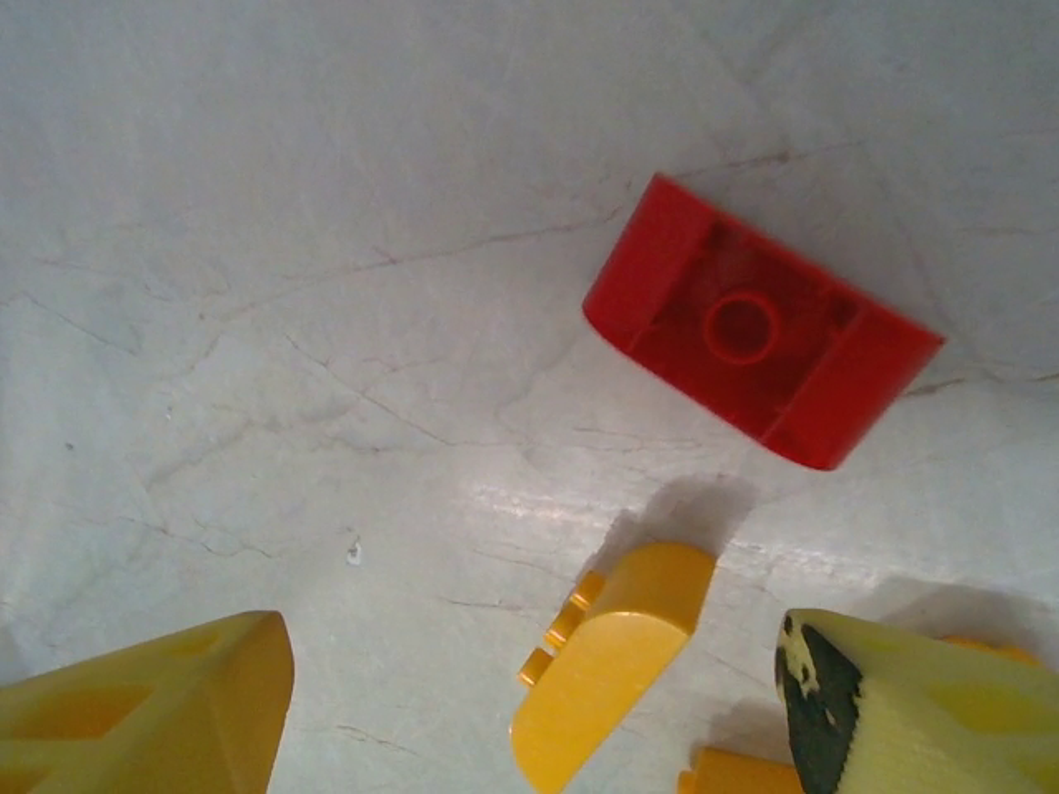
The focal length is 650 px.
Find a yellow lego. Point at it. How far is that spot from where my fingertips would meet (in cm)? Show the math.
Where the fingertips would meet: pixel (532, 644), depth ≈ 9.3 cm
Yellow lego: pixel (622, 624), depth ≈ 13.3 cm
Forward = object depth − fingertip depth = 13.3 − 9.3 = 4.0 cm
Right of the fingertips ≈ 1.9 cm
Down from the fingertips ≈ 1.1 cm
Total distance = √(forward² + right² + down²) = √(4.0² + 1.9² + 1.1²) = 4.6 cm
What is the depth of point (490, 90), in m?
0.149
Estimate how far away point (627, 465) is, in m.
0.158
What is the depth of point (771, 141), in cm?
12.8
